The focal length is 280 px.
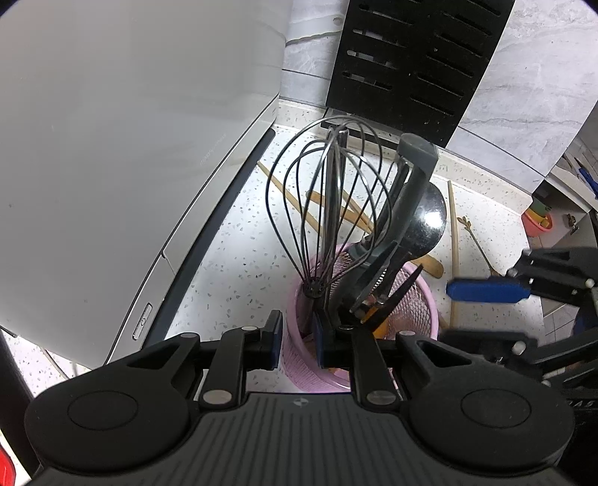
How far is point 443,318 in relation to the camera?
253mm

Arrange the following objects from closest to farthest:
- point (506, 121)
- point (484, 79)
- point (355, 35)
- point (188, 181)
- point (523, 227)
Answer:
point (188, 181) → point (355, 35) → point (484, 79) → point (506, 121) → point (523, 227)

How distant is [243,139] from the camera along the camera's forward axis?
27.2cm

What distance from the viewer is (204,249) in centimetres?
25.7

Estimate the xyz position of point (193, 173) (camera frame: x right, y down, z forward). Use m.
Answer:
(-0.081, -0.056, 0.194)

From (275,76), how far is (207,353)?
0.32 m

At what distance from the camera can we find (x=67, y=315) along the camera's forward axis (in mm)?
92

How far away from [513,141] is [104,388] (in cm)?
48.1

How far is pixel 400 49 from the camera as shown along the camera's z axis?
22.5cm

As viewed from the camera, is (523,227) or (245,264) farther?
(523,227)

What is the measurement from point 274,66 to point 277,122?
10.8cm

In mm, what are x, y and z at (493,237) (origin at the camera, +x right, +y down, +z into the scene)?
(280, -15, 333)

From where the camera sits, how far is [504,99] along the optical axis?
25.8cm

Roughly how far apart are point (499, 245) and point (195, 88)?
40.7 cm

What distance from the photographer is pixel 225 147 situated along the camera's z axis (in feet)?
0.78

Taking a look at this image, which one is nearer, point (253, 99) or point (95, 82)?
point (95, 82)

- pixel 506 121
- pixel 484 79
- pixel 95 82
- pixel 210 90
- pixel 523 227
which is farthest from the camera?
pixel 523 227

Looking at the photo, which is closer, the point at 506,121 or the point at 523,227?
the point at 506,121

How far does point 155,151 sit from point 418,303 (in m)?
0.18

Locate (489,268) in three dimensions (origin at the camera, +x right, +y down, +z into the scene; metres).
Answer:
(0.242, 0.028, 0.298)

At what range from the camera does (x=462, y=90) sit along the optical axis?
0.770 feet

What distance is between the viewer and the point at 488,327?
25.2cm
